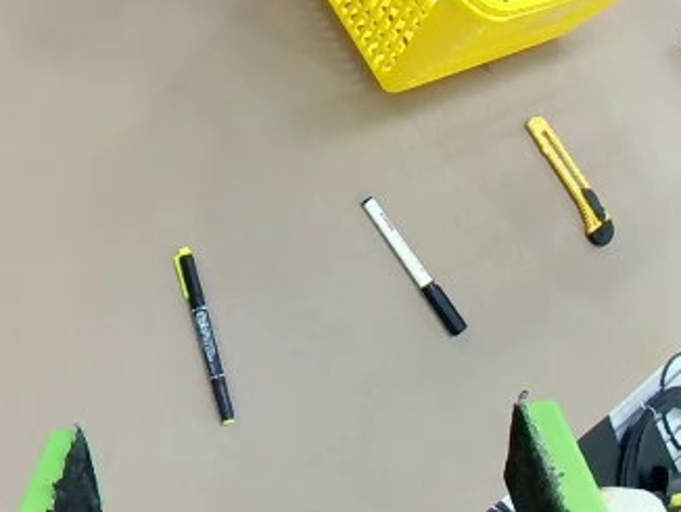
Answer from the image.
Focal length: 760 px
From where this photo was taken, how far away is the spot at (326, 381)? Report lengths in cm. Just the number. 57.5
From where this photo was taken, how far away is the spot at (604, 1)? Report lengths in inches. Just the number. 26.4
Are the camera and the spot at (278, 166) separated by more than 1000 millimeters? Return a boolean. False
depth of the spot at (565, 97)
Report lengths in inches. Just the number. 30.9
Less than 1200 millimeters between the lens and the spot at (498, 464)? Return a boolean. True
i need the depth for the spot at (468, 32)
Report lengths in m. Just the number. 0.571
